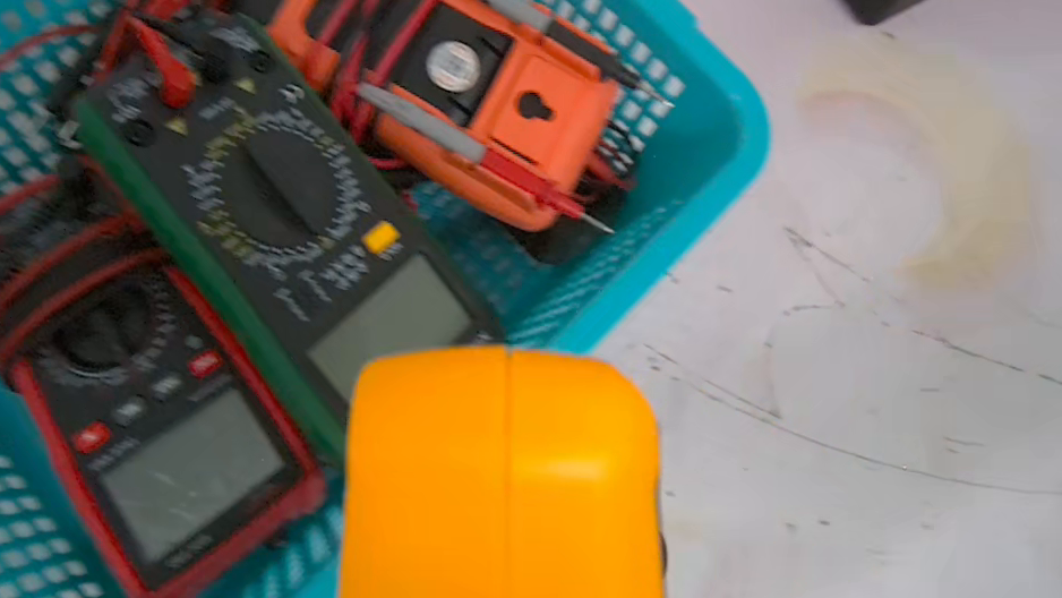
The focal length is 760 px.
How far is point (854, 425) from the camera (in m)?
0.392
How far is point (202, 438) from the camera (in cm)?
29.6
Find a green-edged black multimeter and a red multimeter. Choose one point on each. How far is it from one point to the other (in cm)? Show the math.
Green-edged black multimeter: at (307, 249), depth ≈ 28.5 cm
Red multimeter: at (178, 453), depth ≈ 29.2 cm
Gap in the image plane ≈ 8.9 cm
Depth gap = 29.2 − 28.5 = 0.7 cm
Straight-line distance = √(gap in the image plane² + depth gap²) = √(8.9² + 0.7²) = 8.9 cm
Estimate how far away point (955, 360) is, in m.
0.412
